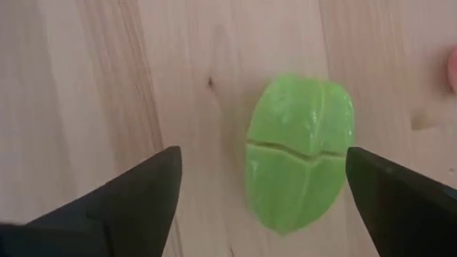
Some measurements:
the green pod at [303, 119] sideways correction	0.6 inches to the right
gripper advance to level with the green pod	0.7 inches
